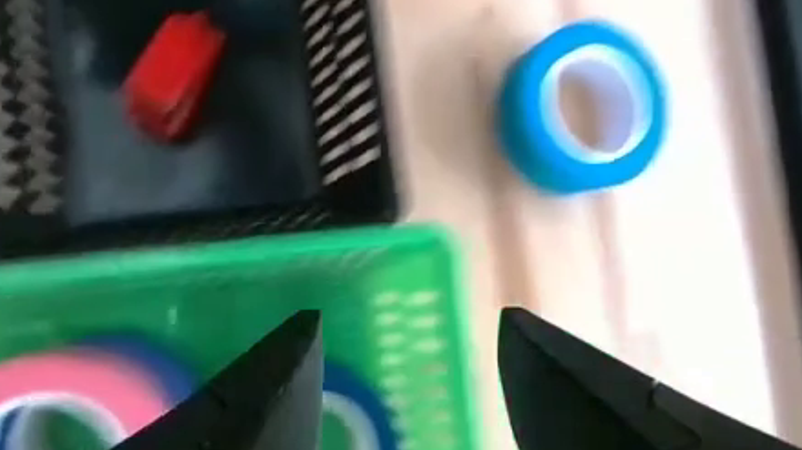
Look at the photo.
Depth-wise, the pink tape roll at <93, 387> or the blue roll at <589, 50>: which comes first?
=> pink tape roll
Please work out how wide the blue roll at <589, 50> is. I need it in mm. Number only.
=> 61
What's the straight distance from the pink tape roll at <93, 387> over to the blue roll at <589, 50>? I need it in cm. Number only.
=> 19.6
